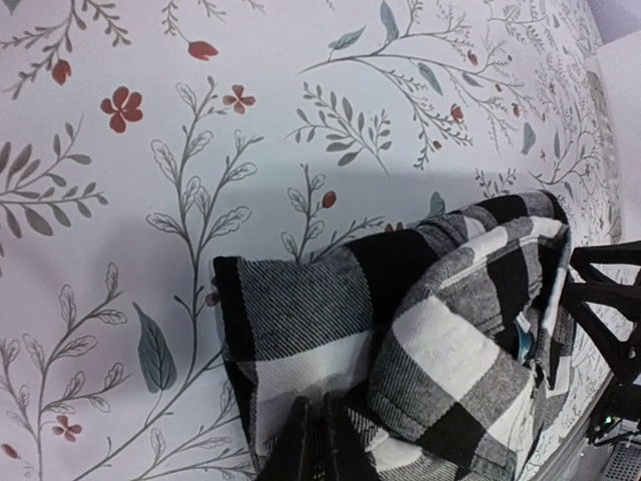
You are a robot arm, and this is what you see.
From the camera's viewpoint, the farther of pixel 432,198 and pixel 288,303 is pixel 432,198.
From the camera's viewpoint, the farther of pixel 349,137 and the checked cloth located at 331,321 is pixel 349,137.
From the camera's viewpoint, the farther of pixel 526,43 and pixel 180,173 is pixel 526,43.
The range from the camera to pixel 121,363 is 10.5 cm.
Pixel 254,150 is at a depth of 12.9 cm.
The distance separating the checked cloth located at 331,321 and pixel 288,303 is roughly 1.4 cm.
